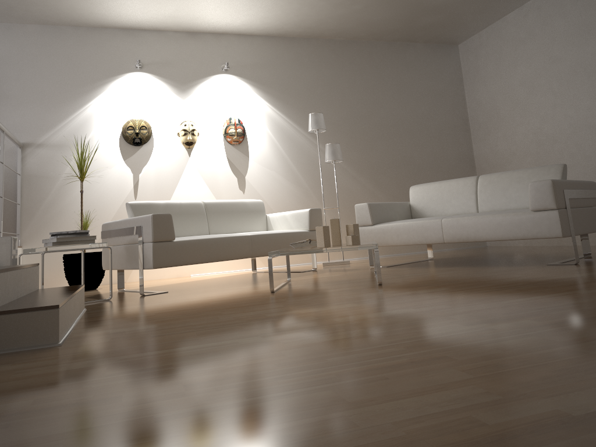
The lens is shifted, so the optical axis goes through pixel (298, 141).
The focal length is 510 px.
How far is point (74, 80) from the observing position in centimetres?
552

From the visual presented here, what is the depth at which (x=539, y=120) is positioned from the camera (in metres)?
5.83

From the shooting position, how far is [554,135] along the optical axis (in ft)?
18.4

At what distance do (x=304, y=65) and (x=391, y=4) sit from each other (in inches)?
51.9

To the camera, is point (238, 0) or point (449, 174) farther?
point (449, 174)

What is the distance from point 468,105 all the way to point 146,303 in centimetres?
530

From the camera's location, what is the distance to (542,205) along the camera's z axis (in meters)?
3.46

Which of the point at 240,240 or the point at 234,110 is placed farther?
the point at 234,110

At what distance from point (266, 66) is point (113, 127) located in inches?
75.7

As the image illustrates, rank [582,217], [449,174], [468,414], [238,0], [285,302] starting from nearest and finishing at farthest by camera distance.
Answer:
1. [468,414]
2. [285,302]
3. [582,217]
4. [238,0]
5. [449,174]

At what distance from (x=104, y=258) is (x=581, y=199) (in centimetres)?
375

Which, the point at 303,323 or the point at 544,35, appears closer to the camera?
the point at 303,323

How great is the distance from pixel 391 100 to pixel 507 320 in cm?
512

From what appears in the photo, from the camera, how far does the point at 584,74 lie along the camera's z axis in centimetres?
525

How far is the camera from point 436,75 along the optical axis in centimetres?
700

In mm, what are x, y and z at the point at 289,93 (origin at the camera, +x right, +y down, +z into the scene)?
(-104, -597, 6272)

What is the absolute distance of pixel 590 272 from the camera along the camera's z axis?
2.93 metres

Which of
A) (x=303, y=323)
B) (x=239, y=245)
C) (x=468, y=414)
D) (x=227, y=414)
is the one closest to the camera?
(x=468, y=414)

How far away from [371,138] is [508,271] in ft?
10.9

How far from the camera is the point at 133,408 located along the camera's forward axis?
43.9 inches

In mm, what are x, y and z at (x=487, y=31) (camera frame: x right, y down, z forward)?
(2466, -1442, 6634)

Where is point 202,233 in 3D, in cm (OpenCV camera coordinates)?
(-86, 83, 463)

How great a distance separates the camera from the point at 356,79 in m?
6.60
